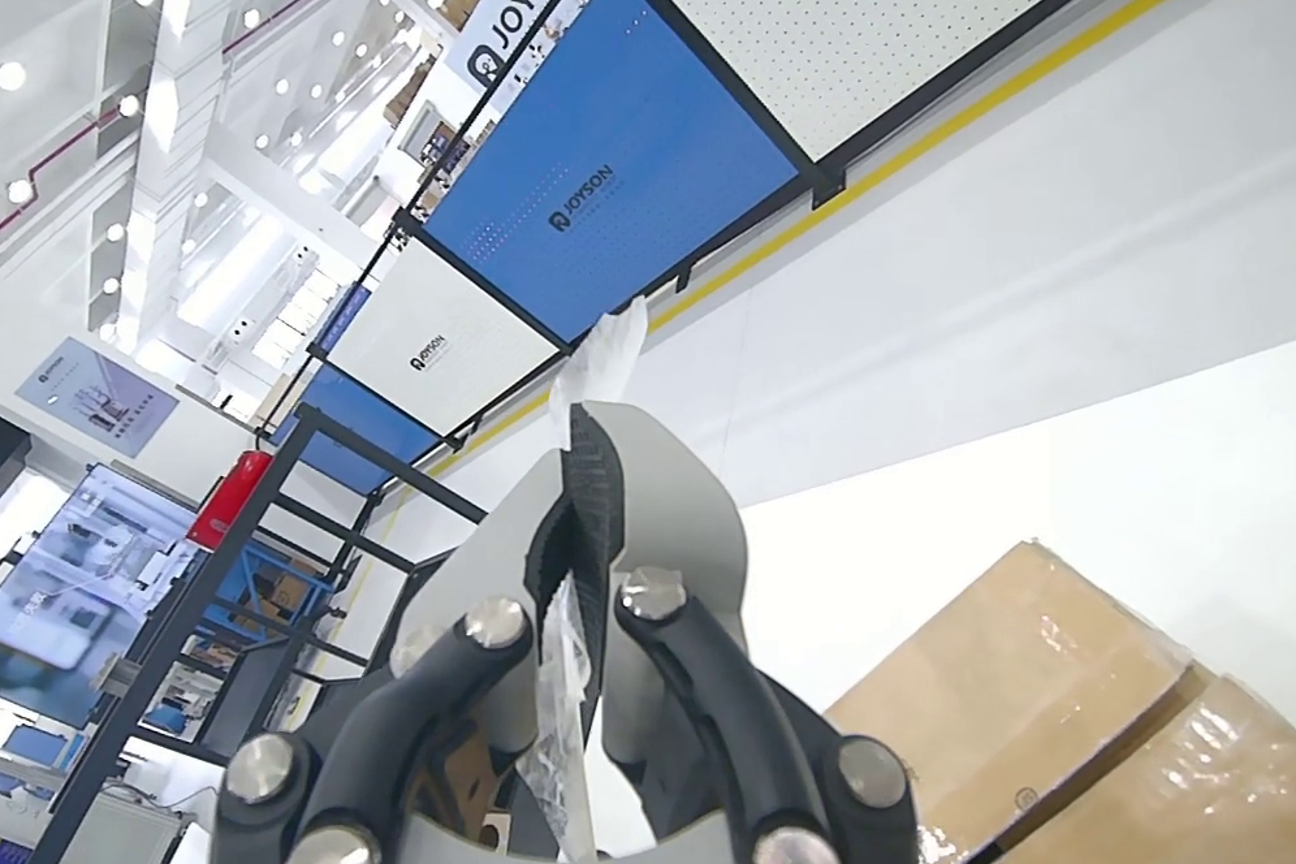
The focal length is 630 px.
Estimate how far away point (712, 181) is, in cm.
227.3
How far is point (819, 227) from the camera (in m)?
2.088
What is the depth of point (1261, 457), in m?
0.395
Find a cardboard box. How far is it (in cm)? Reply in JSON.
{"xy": [1031, 674], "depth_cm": 29.4}
